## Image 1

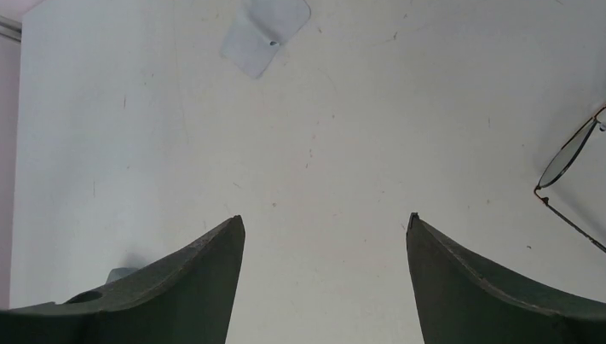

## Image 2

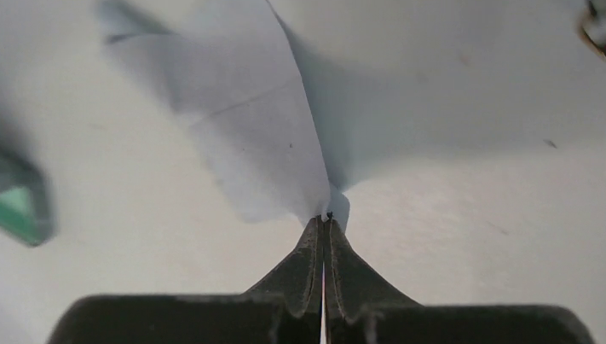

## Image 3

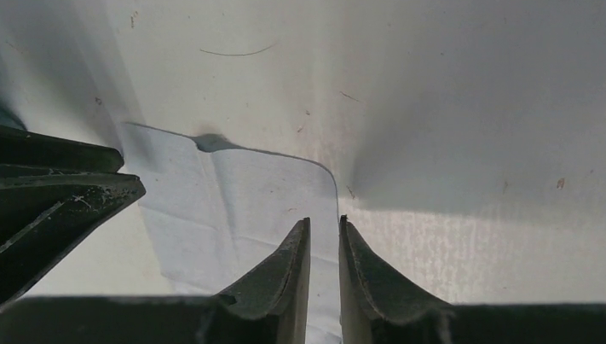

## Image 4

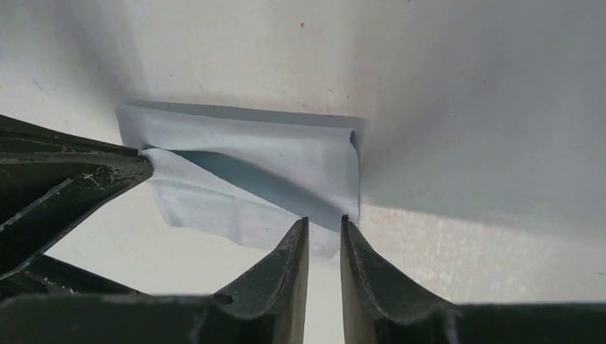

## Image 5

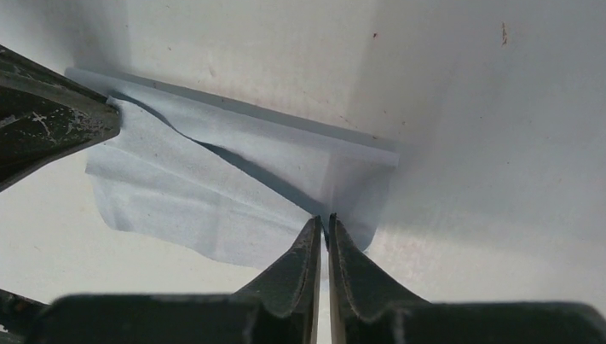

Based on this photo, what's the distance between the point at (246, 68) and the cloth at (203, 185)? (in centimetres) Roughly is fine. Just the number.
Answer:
6
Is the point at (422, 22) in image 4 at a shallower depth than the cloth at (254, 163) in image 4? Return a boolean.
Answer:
True
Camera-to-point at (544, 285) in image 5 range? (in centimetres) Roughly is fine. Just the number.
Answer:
14
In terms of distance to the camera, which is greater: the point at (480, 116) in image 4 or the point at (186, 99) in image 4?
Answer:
point at (186, 99) in image 4
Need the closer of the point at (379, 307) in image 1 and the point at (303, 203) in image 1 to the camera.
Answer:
point at (379, 307) in image 1
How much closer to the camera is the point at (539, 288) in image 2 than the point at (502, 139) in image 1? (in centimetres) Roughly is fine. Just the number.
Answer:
14
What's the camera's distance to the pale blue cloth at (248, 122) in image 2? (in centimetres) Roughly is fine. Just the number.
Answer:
19
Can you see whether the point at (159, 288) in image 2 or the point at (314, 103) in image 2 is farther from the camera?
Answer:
point at (159, 288) in image 2
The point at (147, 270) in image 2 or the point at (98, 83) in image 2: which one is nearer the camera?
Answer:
point at (98, 83) in image 2
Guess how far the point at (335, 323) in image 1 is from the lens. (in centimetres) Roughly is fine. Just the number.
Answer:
35
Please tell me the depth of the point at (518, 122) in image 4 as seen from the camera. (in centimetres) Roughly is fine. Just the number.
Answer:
12
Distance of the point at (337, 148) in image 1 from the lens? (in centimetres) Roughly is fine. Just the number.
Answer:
38
